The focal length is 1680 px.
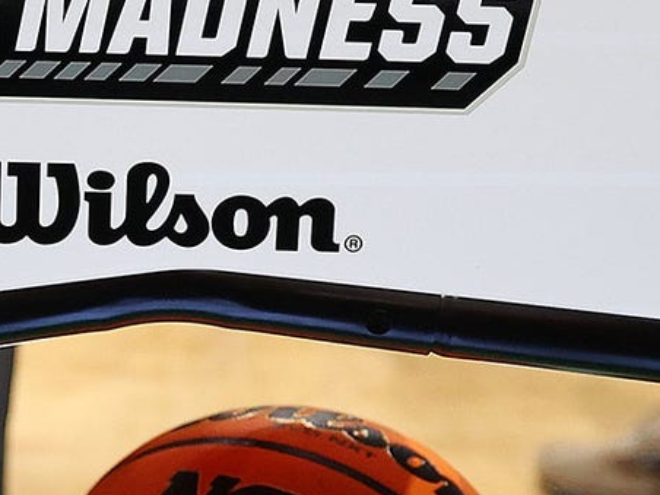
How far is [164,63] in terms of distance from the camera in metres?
0.66

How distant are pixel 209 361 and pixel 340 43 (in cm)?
161

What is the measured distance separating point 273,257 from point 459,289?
0.25 ft

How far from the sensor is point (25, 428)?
2.09 m

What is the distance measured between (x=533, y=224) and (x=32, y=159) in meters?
0.20

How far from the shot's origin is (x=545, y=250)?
2.23 feet

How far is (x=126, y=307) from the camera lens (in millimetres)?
707

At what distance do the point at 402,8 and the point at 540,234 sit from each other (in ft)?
0.35

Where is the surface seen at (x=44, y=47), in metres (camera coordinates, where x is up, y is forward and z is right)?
(0.08, 0.65, -0.11)

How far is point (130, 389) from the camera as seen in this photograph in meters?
2.18

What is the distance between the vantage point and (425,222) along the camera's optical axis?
67cm

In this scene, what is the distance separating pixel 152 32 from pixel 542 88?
0.50ft

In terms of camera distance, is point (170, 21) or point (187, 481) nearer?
point (170, 21)

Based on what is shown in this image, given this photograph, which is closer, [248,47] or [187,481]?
[248,47]

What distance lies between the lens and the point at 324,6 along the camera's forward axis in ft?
2.16

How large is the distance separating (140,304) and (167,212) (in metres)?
0.06

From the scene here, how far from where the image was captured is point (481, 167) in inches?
26.5

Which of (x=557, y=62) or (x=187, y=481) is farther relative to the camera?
(x=187, y=481)

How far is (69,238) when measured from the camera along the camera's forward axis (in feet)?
2.19

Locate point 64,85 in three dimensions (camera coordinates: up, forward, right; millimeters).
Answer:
(64, 656, -104)

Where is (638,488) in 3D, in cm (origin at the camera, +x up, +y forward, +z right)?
(-28, 199, 36)
